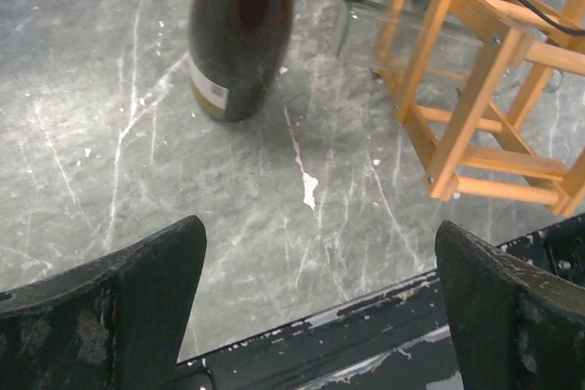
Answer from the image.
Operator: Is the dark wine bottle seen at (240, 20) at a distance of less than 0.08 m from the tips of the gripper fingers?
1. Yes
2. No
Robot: 2. No
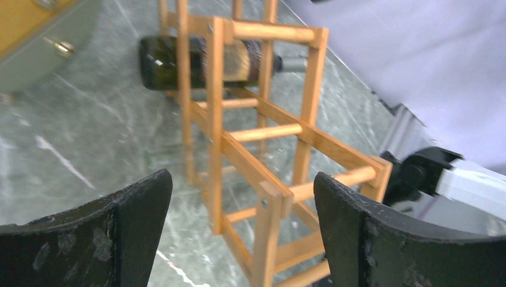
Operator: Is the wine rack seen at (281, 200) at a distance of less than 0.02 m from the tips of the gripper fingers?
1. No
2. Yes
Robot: 1. No
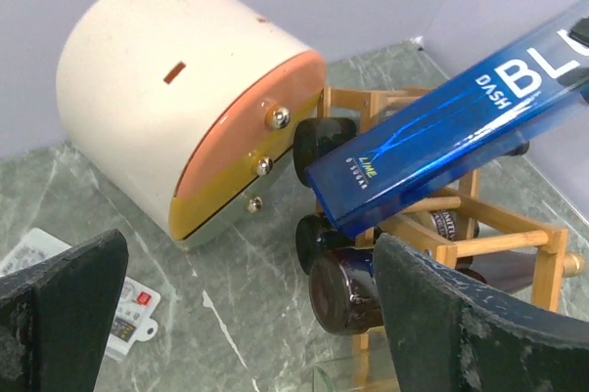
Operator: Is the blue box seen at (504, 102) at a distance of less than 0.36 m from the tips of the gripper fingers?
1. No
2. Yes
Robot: 2. Yes
